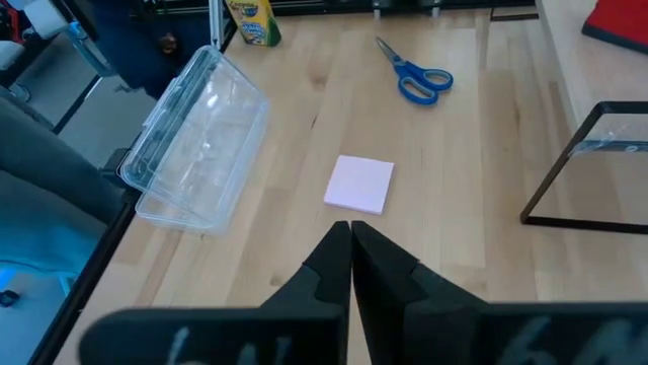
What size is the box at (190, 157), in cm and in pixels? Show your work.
Physical span ≈ 24.4 cm
Edge pixels: (161, 223), (232, 64)
Span in pixels = √((232 − 161)² + (223 − 64)²) = 174 px
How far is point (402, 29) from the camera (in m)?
0.597
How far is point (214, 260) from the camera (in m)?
0.421
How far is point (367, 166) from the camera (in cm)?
44.8
